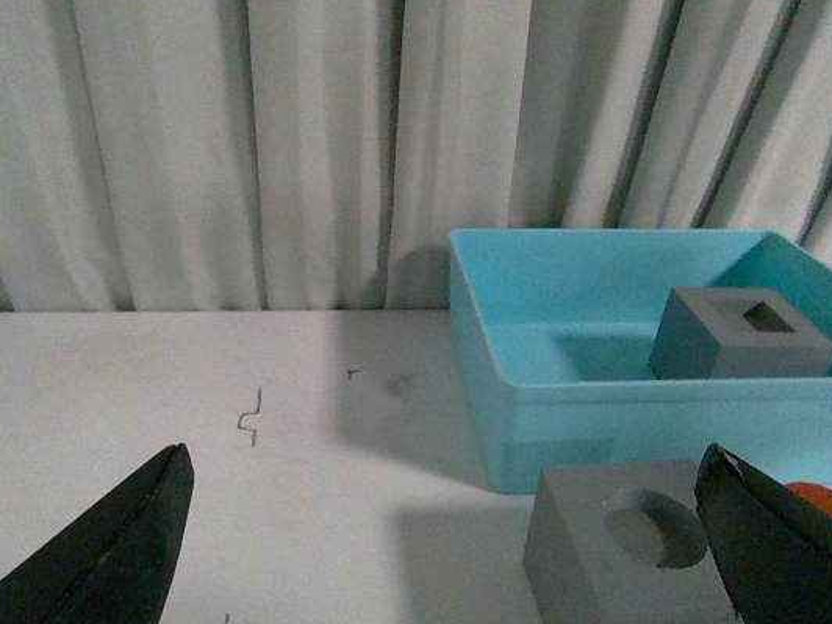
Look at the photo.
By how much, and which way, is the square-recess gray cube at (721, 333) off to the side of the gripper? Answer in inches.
9.7 in to the right or so.
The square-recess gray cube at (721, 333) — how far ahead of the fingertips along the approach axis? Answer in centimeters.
The square-recess gray cube at (721, 333): 31.2 cm.
